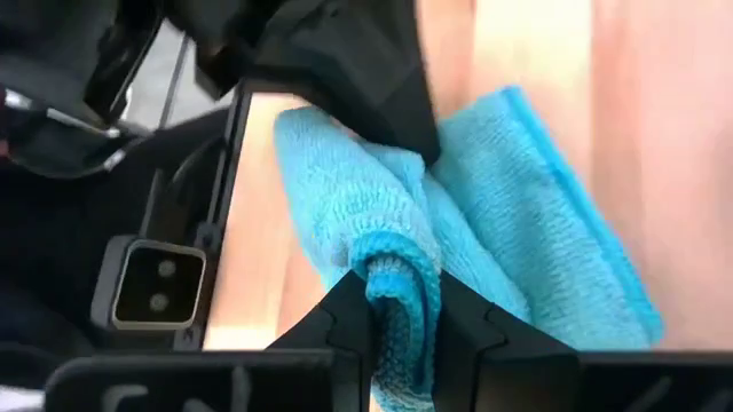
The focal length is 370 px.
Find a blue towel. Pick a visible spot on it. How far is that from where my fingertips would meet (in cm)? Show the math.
Where the fingertips would meet: at (400, 271), depth ≈ 10.9 cm
Blue towel: at (489, 216), depth ≈ 12.3 cm
Forward = object depth − fingertip depth = 12.3 − 10.9 = 1.4 cm
Right of the fingertips ≈ 3.1 cm
Down from the fingertips ≈ -1.6 cm
Distance = √(forward² + right² + down²) = √(1.4² + 3.1² + (-1.6)²) = 3.8 cm
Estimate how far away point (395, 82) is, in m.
0.127
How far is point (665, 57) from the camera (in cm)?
12.5
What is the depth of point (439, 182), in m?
0.139
